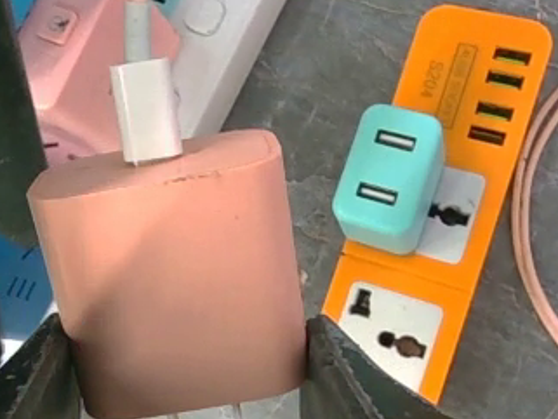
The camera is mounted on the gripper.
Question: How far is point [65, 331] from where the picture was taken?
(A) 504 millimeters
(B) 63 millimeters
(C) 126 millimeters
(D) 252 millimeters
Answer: (C)

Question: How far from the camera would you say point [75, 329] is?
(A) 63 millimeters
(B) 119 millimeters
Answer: (B)

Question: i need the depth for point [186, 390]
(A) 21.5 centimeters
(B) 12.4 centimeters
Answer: (B)

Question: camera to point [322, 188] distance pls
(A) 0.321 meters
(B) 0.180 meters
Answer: (A)

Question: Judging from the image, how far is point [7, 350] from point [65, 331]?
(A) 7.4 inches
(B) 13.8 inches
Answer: (A)

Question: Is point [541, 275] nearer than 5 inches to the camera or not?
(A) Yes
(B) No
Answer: (B)

